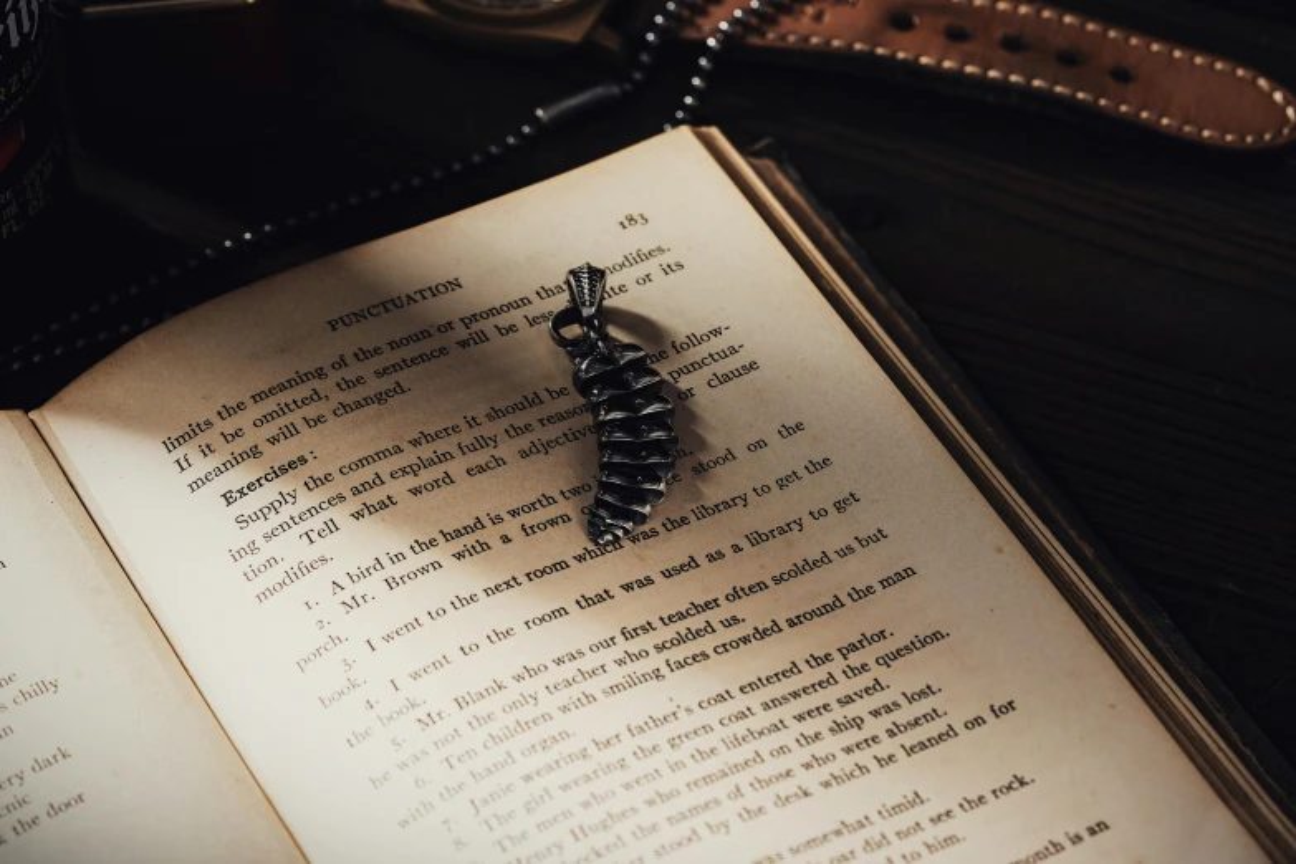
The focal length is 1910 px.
- What's the real length of the metal pendant, longest dimension, in metres?
- 0.046 meters
